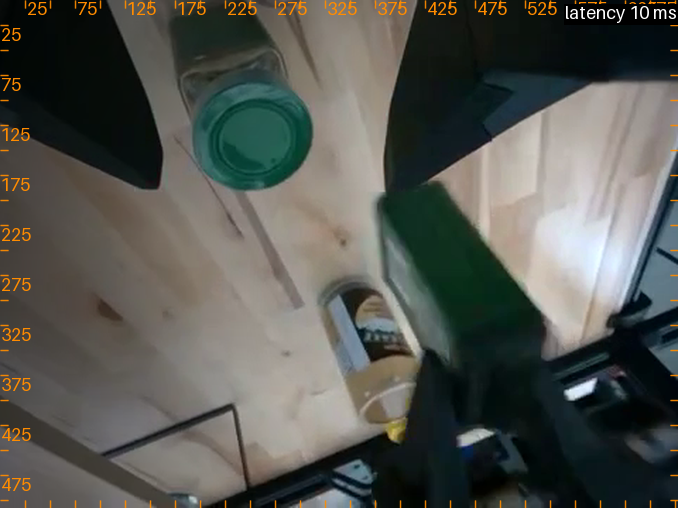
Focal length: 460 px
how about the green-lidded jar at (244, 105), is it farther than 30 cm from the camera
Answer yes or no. No
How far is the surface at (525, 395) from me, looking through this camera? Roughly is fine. 17 cm
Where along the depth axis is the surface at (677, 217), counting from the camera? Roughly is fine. 197 cm
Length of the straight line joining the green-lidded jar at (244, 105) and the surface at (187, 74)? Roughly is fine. 3 cm
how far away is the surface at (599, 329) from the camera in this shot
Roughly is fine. 64 cm
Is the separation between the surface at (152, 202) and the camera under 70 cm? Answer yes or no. Yes
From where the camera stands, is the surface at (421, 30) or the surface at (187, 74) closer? The surface at (421, 30)
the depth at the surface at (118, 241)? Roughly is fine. 30 cm
